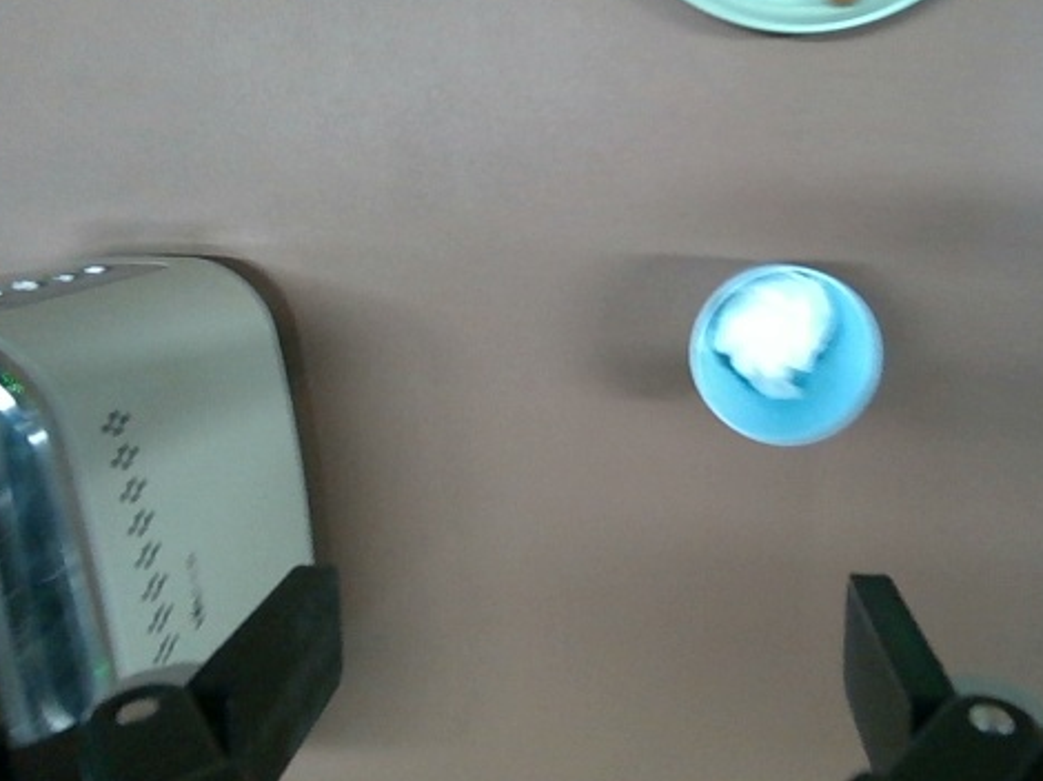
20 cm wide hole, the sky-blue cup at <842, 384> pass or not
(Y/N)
Y
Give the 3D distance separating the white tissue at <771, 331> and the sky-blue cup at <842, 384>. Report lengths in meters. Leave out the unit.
0.044
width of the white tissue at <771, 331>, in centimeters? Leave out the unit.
5.2
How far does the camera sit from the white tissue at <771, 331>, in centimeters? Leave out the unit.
40.3
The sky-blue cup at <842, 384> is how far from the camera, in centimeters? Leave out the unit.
37.8
